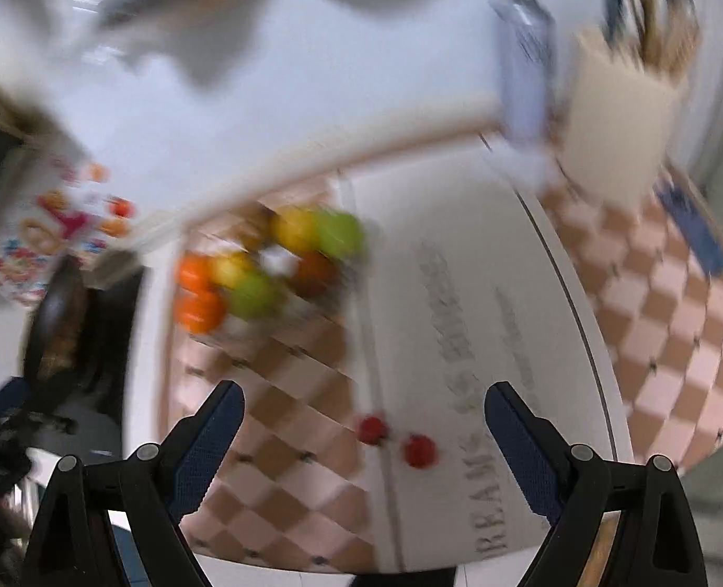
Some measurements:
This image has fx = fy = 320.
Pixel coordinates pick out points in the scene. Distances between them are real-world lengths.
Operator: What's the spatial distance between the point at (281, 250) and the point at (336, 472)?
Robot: About 291 mm.
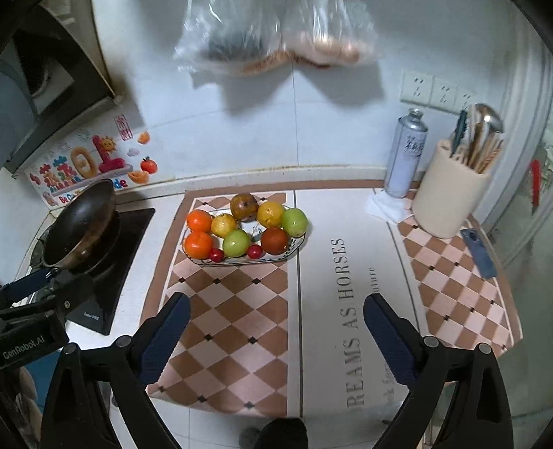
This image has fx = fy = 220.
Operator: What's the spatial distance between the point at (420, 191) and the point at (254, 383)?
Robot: About 542 mm.
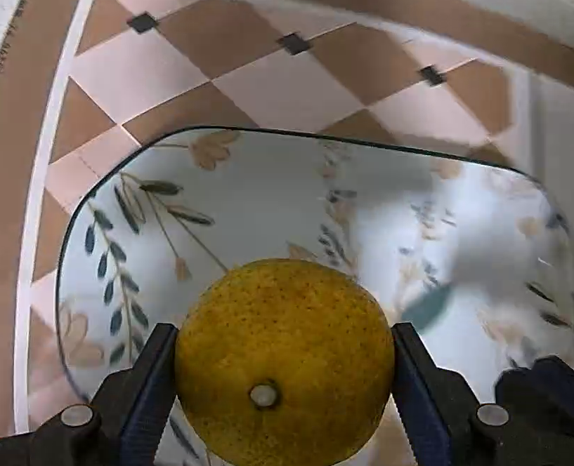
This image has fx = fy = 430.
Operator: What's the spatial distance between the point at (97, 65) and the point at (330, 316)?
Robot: About 179 mm.
